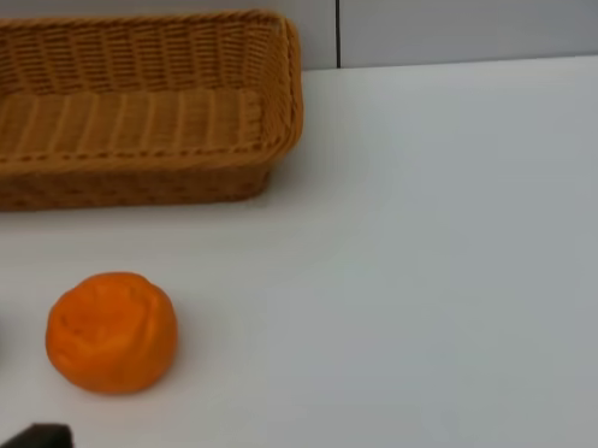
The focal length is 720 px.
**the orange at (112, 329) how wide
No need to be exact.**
7 cm

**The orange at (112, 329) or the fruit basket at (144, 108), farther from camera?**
the fruit basket

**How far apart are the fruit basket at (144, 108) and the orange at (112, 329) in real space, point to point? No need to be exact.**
26 cm

